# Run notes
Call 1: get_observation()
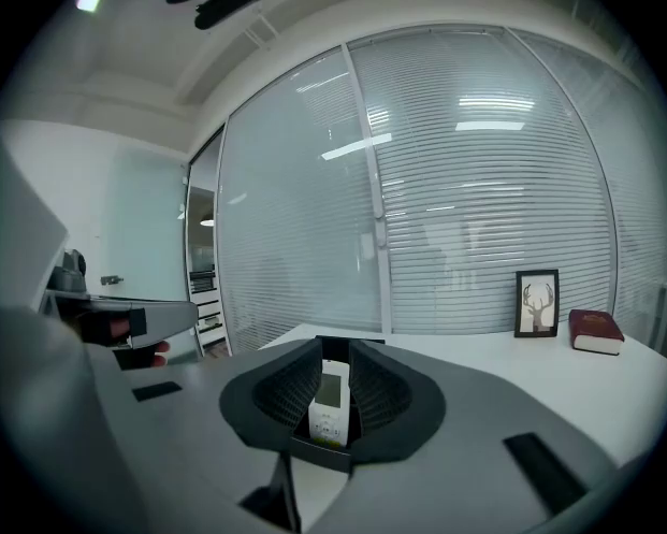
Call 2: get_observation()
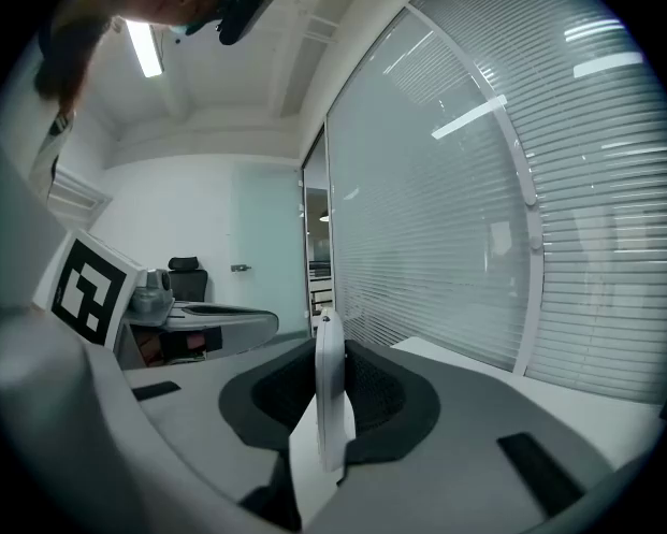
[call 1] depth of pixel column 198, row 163 139.0 centimetres
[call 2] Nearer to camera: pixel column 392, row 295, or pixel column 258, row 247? pixel column 392, row 295
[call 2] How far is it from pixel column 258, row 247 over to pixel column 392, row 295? 172.5 centimetres
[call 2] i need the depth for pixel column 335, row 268 121.8 centimetres
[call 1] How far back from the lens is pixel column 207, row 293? 182.8 centimetres
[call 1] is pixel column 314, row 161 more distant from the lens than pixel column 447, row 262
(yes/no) yes
